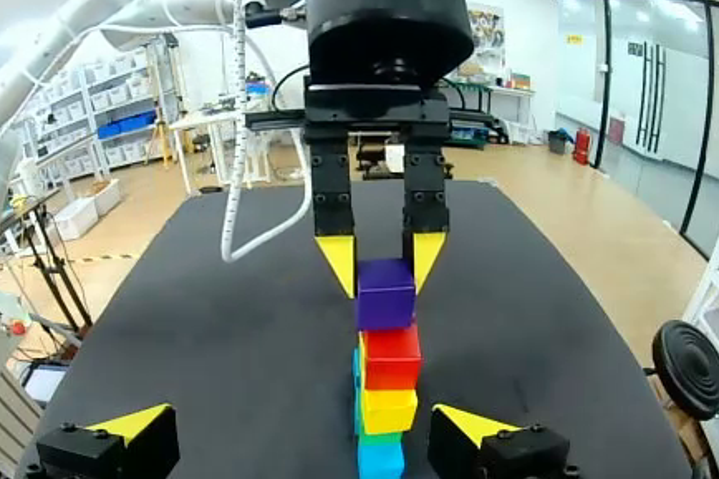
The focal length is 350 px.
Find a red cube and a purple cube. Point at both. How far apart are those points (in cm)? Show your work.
Red cube: at (391, 353), depth: about 19.0 cm
Purple cube: at (383, 282), depth: about 18.6 cm
Offset in the image plane: about 4.0 cm
Depth offset = 19.0 - 18.6 = 0.4 cm
Straight-line distance = sqrt(offset in the image plane^2 + depth offset^2) = sqrt(4.0^2 + 0.4^2) = 4.0 cm
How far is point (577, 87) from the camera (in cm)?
306.0
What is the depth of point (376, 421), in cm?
20.1
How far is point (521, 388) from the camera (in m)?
0.284
